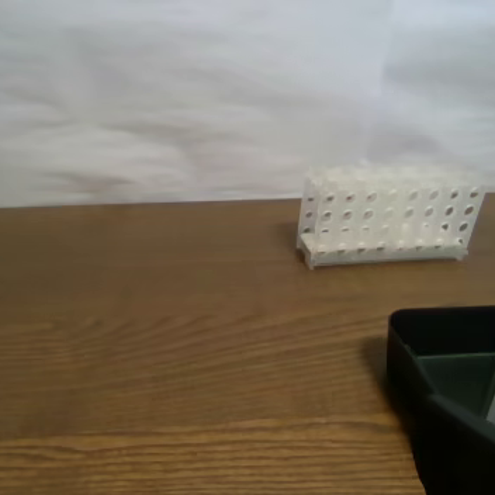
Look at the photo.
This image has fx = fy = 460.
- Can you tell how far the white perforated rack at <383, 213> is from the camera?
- Roughly 46.2 centimeters.
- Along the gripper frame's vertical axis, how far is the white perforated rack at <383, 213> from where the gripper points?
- Down 9.2 centimeters.
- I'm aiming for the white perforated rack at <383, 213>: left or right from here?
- Right.
